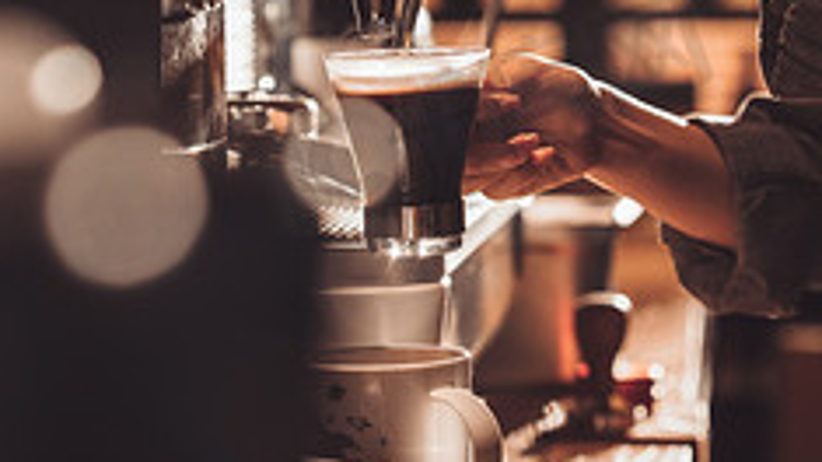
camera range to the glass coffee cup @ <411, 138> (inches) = 57.0
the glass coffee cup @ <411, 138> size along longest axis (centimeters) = 10.8
